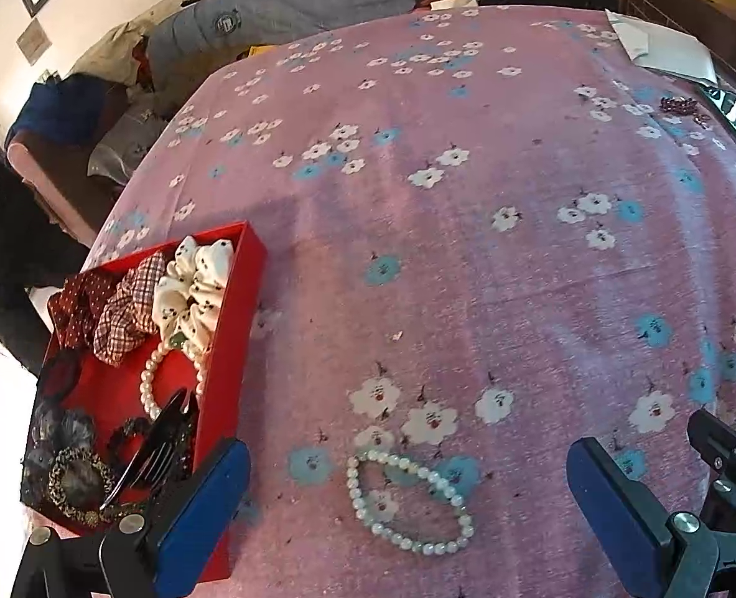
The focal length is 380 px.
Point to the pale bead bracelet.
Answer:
(410, 503)

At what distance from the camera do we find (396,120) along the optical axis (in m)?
0.349

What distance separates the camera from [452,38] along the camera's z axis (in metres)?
0.444

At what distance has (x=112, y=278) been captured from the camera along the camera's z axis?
30.6cm

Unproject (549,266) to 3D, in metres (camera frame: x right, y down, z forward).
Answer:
(0.113, -0.022, 0.222)

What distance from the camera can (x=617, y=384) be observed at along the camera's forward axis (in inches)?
6.77

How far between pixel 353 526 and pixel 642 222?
274mm

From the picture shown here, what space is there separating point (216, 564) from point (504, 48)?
0.589 m

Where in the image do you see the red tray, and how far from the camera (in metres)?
(236, 338), 0.237 metres

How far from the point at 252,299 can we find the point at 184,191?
0.710 feet

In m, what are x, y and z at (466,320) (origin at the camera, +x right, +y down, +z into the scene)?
(0.057, 0.012, 0.218)

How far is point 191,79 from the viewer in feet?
4.842

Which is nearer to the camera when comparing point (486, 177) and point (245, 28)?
point (486, 177)

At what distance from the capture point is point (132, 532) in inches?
2.37

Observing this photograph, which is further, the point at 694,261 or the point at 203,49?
the point at 203,49

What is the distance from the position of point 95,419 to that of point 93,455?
0.157 feet

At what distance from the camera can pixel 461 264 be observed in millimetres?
239

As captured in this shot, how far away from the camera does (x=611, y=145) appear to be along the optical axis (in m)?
0.266
